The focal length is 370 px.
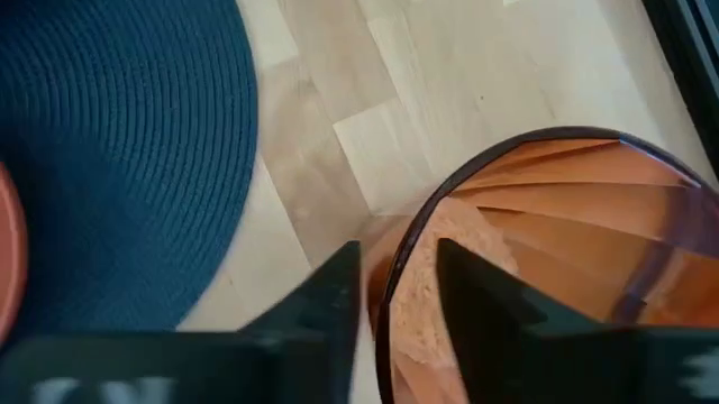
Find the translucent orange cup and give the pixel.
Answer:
(562, 247)

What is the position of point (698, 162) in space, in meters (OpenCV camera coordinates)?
(0.246, -0.028, 0.262)

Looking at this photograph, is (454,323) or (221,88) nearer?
(454,323)

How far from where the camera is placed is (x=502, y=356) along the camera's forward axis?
0.07 m

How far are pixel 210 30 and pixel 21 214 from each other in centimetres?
15.0

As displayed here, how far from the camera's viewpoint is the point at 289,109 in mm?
230

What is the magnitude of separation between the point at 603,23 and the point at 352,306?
291 millimetres

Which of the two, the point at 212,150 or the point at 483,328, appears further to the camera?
the point at 212,150

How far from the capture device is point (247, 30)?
22.8cm

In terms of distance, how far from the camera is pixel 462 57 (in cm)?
24.5

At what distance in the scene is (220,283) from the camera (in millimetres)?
220

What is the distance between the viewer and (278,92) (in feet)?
0.75

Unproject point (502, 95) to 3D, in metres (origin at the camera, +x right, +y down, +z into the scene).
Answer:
(0.098, -0.072, 0.247)

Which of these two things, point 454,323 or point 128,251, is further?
point 128,251

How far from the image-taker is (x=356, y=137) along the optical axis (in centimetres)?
23.4

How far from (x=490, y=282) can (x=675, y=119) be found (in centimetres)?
28.4

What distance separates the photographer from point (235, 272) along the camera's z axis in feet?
0.73

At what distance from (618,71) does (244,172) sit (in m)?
0.27
